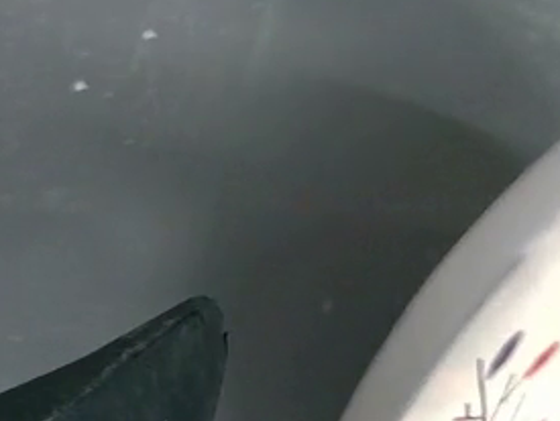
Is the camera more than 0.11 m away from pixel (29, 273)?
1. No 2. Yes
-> 2. Yes
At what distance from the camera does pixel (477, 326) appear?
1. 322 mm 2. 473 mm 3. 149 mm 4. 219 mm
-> 3. 149 mm
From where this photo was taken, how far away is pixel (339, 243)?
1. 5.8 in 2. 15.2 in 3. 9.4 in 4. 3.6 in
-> 3. 9.4 in
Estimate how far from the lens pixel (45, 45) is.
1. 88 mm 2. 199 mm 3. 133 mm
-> 2. 199 mm
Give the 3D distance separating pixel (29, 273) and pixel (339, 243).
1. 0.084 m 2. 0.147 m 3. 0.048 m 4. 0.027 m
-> 1. 0.084 m
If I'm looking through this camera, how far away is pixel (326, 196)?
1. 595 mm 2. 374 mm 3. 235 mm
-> 3. 235 mm
